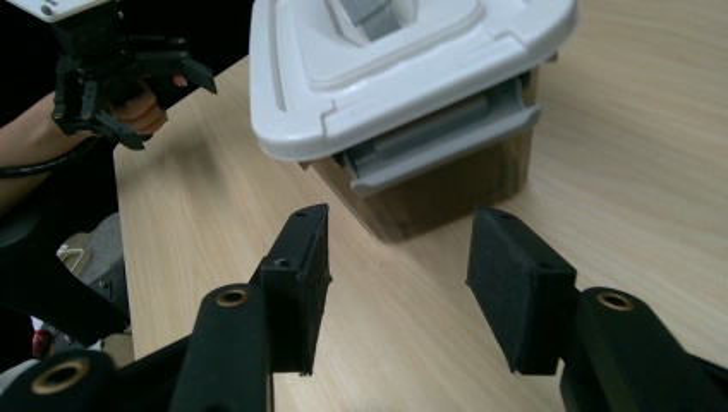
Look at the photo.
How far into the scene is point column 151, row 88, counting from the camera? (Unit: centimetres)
40.9

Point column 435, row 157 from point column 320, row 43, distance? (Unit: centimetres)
10.1

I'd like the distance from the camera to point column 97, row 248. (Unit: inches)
66.7

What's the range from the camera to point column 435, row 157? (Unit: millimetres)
183

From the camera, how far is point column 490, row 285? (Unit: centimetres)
8.9

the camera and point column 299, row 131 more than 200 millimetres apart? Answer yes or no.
no

